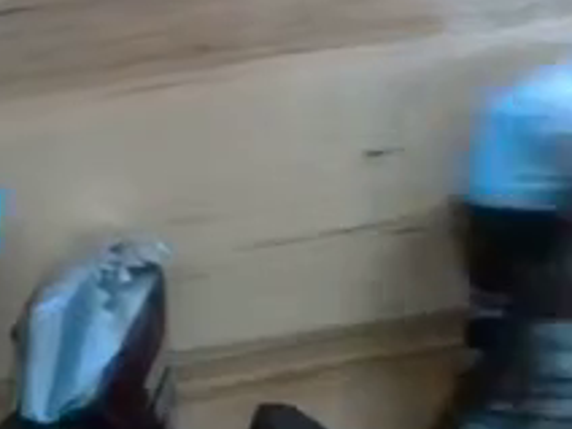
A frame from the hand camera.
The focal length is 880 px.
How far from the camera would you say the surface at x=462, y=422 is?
around 9.6 cm
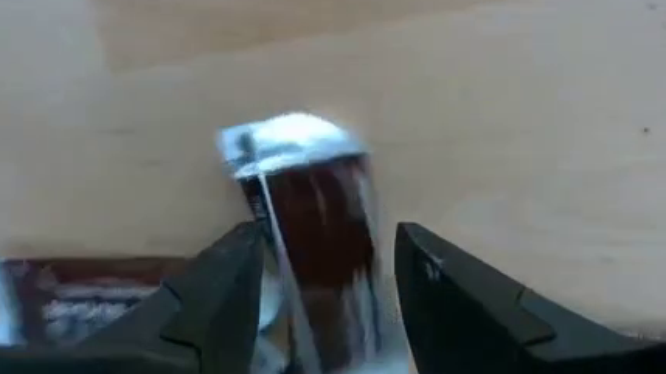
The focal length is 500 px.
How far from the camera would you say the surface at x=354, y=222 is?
around 12.0 cm
